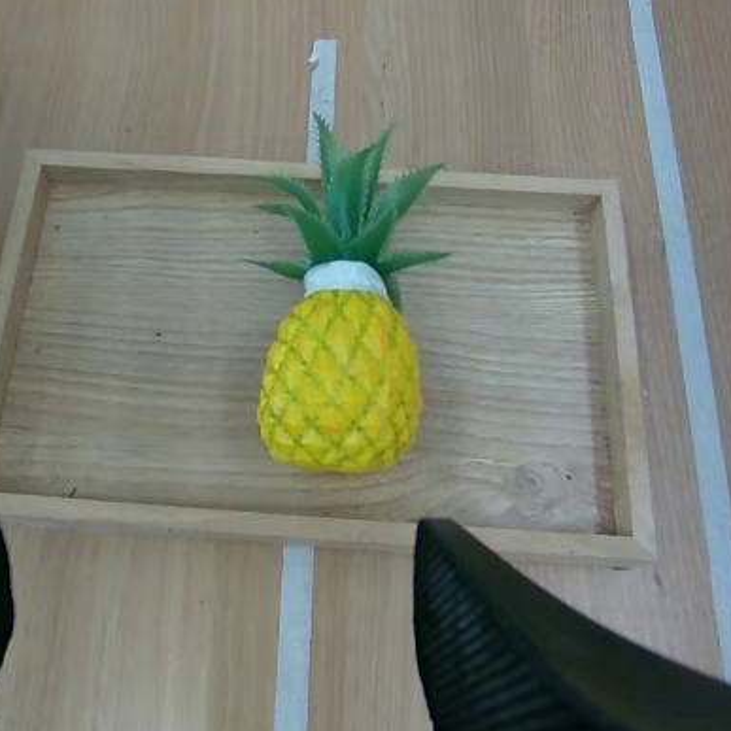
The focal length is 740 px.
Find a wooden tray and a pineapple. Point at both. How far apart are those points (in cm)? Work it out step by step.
Wooden tray: pixel (131, 320), depth ≈ 31.1 cm
Pineapple: pixel (340, 395), depth ≈ 23.8 cm
Gap across the image ≈ 8.9 cm
Depth gap = 31.1 - 23.8 = 7.3 cm
Total distance = √(gap across the image² + depth gap²) = √(8.9² + 7.3²) = 11.5 cm
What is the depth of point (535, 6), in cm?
37.9
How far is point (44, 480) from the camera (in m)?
0.29
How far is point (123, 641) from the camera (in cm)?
27.4
